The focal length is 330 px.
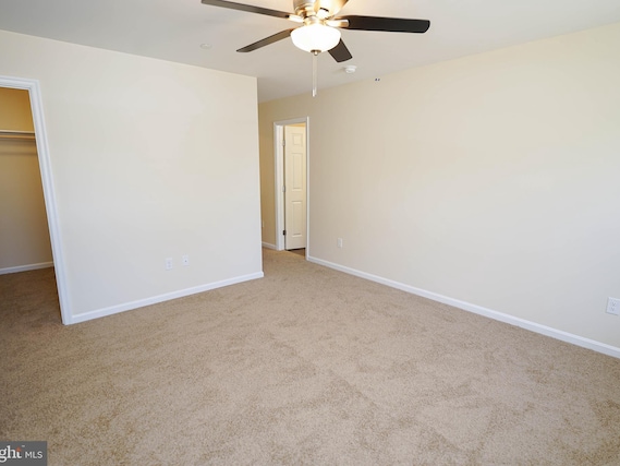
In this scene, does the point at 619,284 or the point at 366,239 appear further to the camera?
the point at 366,239

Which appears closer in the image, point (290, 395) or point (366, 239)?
point (290, 395)

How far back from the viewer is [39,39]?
2.67 metres

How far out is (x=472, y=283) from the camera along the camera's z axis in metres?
3.23

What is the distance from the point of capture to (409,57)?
3.00m

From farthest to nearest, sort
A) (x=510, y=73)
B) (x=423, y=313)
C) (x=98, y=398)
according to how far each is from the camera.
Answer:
(x=423, y=313) → (x=510, y=73) → (x=98, y=398)

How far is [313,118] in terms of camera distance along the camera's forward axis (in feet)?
15.1

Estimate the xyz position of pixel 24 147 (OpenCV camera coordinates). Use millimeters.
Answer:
(-3702, -1102, 4423)

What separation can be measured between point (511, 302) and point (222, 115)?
3495 mm

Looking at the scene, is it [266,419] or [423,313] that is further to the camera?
[423,313]

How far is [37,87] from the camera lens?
2.70 meters

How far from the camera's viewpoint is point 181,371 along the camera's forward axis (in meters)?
2.37

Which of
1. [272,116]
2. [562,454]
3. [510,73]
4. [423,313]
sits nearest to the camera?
[562,454]

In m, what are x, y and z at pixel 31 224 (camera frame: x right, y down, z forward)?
(-3.77, -0.12, 4.61)

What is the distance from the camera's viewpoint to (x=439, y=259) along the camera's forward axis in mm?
3457

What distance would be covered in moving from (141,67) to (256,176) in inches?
61.6

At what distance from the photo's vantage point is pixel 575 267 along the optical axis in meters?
2.58

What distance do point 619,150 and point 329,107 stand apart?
9.92 feet

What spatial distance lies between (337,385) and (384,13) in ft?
8.13

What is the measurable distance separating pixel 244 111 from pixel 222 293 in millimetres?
2100

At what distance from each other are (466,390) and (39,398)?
2.68m

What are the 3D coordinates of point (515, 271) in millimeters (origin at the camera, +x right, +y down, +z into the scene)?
(1843, 342, 2901)

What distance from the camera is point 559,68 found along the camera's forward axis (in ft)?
8.11
